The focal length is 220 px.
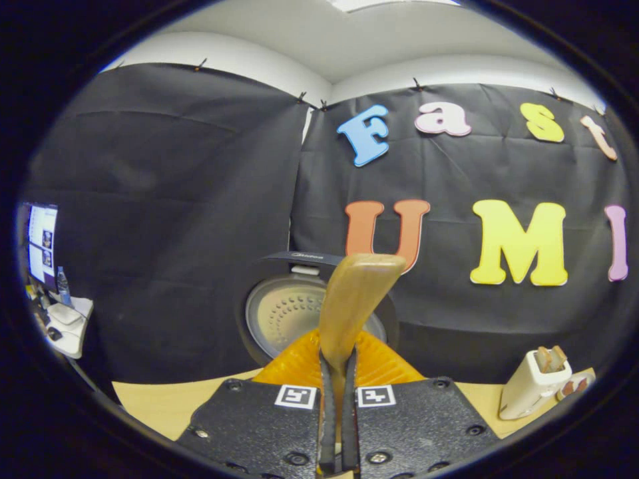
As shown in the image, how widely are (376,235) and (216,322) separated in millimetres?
720

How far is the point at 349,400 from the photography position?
6.1 centimetres

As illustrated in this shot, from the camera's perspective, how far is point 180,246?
67.3cm

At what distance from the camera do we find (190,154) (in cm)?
68.5

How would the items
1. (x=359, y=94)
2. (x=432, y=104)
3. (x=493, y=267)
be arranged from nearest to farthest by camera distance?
(x=493, y=267), (x=432, y=104), (x=359, y=94)

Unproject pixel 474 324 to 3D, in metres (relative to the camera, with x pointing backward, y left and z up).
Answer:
(-0.467, -0.459, -0.286)

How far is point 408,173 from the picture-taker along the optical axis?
27.72 inches

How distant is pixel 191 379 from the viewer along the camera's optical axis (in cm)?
60.3

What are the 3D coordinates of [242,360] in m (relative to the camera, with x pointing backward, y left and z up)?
(-0.753, 0.343, -0.591)

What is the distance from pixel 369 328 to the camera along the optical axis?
8.16 inches

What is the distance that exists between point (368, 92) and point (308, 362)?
2132 mm

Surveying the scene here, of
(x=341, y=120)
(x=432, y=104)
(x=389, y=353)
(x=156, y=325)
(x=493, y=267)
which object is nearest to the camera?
(x=389, y=353)

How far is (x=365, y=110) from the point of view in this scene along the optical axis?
0.853 meters

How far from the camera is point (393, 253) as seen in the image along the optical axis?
2.240ft

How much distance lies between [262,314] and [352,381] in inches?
8.35

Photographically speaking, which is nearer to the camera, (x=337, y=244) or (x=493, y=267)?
(x=493, y=267)

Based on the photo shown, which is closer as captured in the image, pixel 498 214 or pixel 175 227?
pixel 498 214

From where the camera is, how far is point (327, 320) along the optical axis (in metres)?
0.097

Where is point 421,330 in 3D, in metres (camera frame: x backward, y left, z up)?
(-0.562, -0.315, -0.326)

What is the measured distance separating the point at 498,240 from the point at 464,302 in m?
0.240

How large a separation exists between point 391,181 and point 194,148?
2.626 ft

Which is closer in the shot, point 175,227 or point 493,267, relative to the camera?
point 493,267

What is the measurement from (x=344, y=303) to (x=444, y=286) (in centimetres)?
61.0
